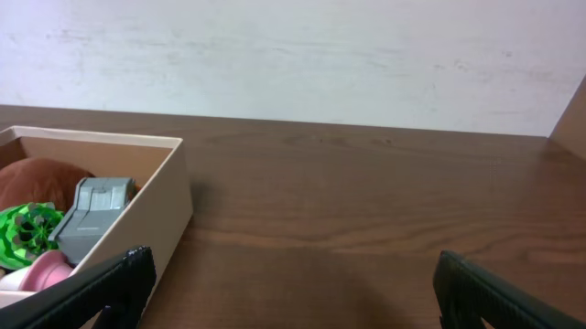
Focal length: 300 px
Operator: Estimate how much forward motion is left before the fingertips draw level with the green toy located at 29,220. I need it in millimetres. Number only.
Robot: 120
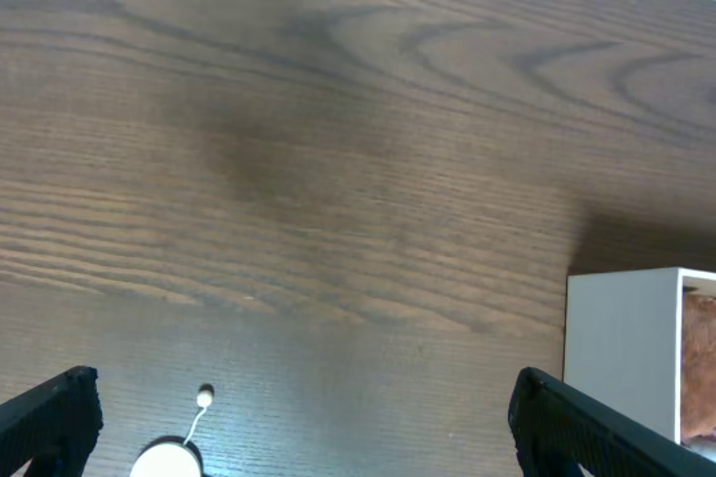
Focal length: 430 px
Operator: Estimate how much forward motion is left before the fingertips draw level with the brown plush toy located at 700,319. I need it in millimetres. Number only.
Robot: 166
